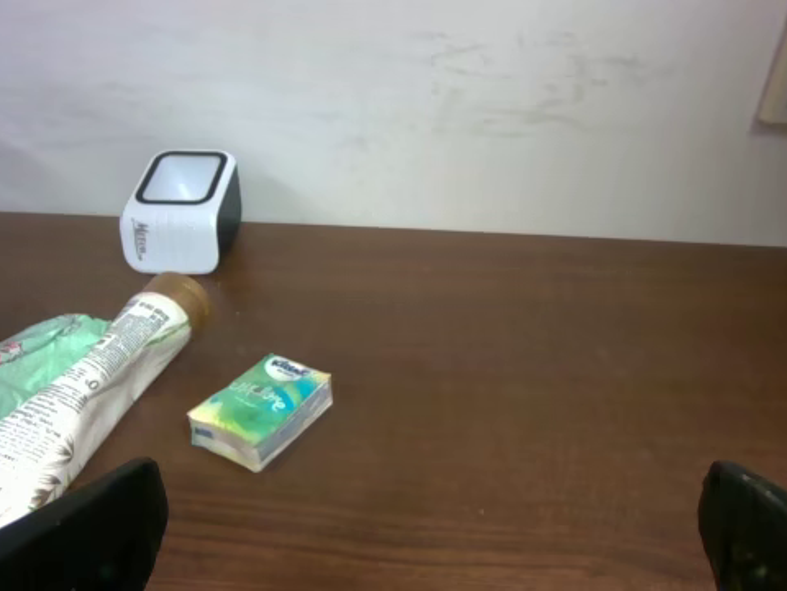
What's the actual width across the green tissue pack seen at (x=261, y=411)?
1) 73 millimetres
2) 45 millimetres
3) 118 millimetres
1) 73 millimetres
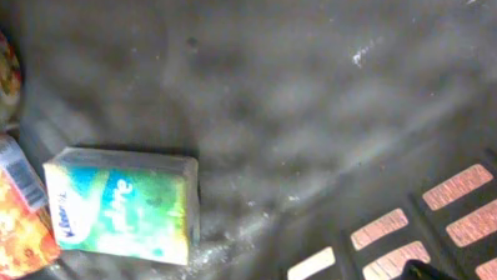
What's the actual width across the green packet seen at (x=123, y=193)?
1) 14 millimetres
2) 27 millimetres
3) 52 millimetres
3) 52 millimetres
